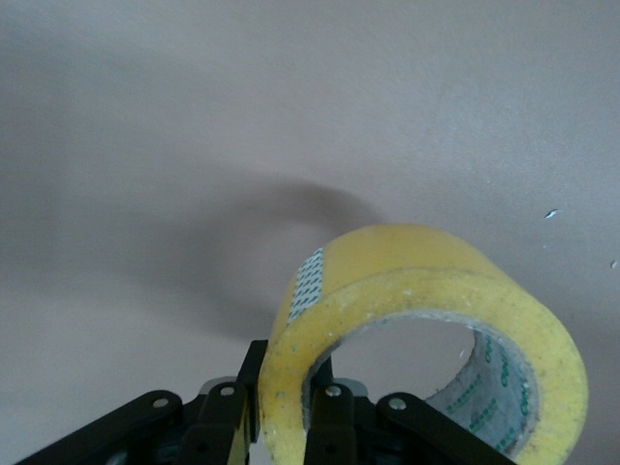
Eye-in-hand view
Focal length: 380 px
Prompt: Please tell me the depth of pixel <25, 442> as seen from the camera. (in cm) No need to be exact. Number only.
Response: 27

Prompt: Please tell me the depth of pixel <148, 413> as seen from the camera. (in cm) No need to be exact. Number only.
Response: 10

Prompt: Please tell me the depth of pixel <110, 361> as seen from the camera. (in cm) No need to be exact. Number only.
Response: 25

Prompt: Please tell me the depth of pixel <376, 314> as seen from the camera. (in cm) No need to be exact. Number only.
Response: 12

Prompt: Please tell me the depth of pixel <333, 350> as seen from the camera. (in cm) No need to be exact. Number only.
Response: 12

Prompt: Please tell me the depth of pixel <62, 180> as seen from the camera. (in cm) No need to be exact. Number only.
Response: 21

